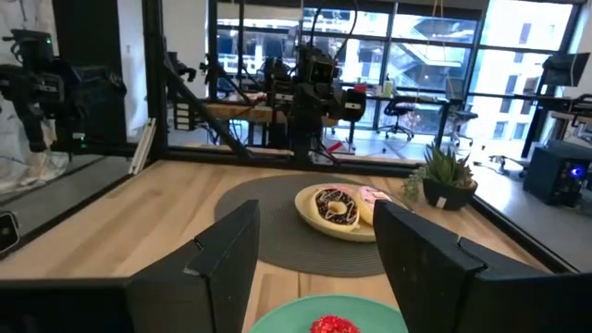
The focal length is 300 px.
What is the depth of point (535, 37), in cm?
386.1
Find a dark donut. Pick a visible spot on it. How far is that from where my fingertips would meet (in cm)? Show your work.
Where the fingertips would meet: pixel (323, 216), depth ≈ 10.9 cm
Dark donut: pixel (331, 194), depth ≈ 49.3 cm
Forward = object depth − fingertip depth = 49.3 − 10.9 = 38.4 cm
Right of the fingertips ≈ 5.1 cm
Down from the fingertips ≈ 3.0 cm
Total distance = √(forward² + right² + down²) = √(38.4² + 5.1² + 3.0²) = 38.9 cm
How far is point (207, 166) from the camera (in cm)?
72.7
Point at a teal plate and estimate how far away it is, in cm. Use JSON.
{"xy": [375, 317], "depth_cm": 30.0}
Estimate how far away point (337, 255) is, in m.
0.420
